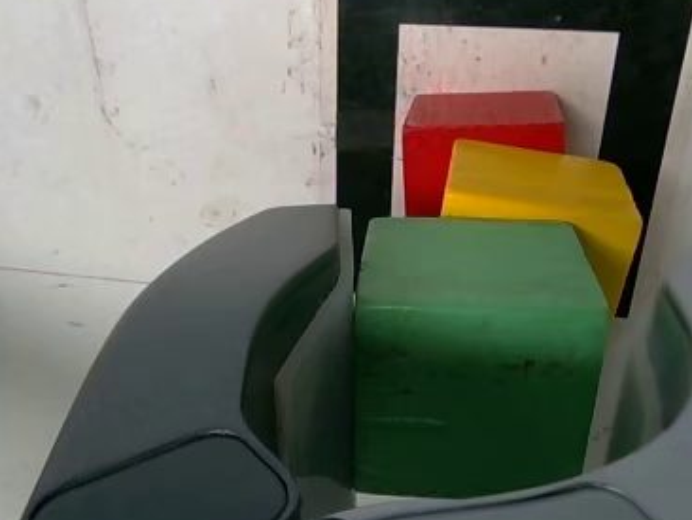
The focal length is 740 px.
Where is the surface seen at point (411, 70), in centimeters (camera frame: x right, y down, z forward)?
(1.9, -5.5, 22.0)

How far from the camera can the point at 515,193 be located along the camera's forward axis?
0.497 feet

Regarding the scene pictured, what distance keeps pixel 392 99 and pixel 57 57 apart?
108 mm

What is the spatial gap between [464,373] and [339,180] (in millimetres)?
136

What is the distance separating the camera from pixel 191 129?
23.9 cm

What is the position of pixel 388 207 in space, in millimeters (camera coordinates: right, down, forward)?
(13, -17, 239)

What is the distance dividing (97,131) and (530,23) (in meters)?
0.140

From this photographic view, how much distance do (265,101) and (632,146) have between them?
0.361 feet

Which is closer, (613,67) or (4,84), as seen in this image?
(613,67)

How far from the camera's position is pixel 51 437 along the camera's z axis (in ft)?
1.004

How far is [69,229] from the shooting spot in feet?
0.861

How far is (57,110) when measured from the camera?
245 millimetres

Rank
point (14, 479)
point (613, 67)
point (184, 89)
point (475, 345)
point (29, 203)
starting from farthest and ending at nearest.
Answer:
1. point (14, 479)
2. point (29, 203)
3. point (184, 89)
4. point (613, 67)
5. point (475, 345)

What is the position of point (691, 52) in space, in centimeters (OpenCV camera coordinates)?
(9.3, -5.6, 20.6)

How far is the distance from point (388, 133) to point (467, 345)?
0.428 feet

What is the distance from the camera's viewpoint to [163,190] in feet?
0.819

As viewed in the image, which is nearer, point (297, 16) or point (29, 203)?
point (297, 16)

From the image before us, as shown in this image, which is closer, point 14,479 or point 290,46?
point 290,46

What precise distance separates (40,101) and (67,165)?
0.022 m

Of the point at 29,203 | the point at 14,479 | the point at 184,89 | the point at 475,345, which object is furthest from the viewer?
the point at 14,479

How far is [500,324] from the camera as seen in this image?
10.8 cm

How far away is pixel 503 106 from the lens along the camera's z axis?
7.92 inches

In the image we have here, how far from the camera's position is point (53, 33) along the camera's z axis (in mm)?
234
